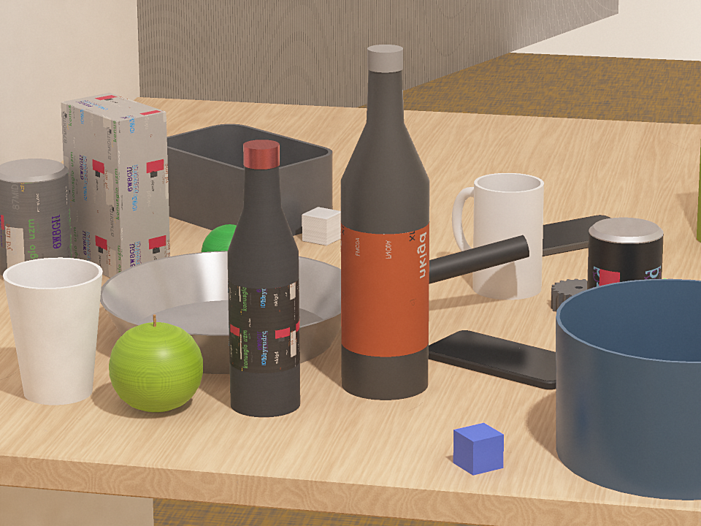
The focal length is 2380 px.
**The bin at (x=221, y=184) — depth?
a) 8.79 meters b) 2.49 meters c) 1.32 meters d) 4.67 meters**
b

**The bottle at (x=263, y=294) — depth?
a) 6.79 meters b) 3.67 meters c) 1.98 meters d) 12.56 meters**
c

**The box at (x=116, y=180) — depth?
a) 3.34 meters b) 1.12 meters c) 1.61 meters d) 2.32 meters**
d

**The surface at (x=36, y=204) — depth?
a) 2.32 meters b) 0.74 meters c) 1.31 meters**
a

